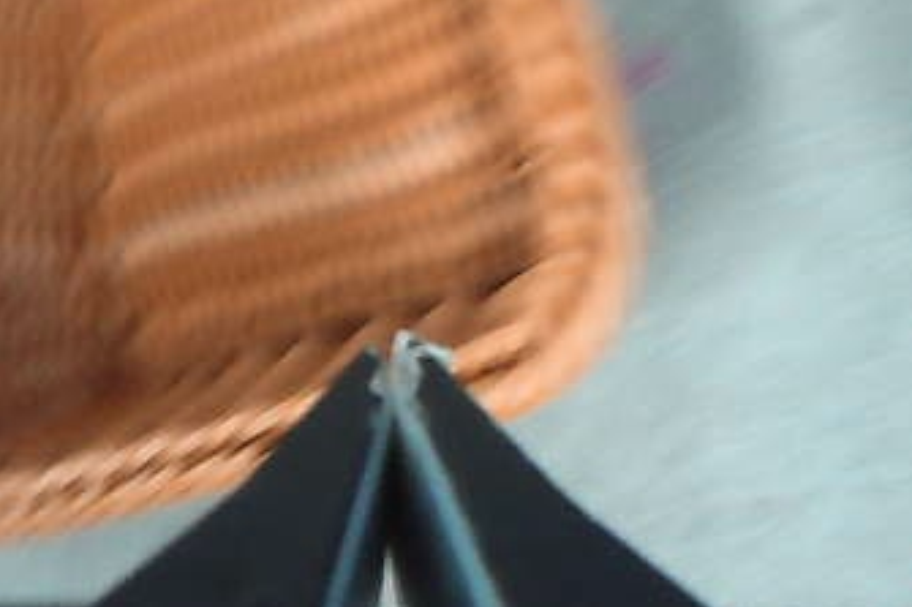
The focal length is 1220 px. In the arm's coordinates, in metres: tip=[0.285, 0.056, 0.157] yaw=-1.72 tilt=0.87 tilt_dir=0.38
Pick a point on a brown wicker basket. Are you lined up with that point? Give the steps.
Brown wicker basket: at (238, 88)
Going straight down, the gripper lands at: (762, 481)
Error right in the picture: about -0.125 m
Error up in the picture: about 0.104 m
Picture right, in the arm's axes = (cos(yaw), sin(yaw)) = (cos(-1.72), sin(-1.72)) = (-0.149, -0.989)
Picture up, in the arm's axes = (-sin(yaw), cos(yaw)) = (0.989, -0.149)
Move = error right * picture right + error up * picture up = -0.125 * (-0.149, -0.989) + 0.104 * (0.989, -0.149) = (0.121, 0.108) m
New position = tip + move = (0.285, 0.056) + (0.121, 0.108) = (0.406, 0.164) m
Length of the move = sqrt(0.121^2 + 0.108^2) = 0.162 m
Lined up (within 0.02 m)? 0.162 >= 0.02, so no
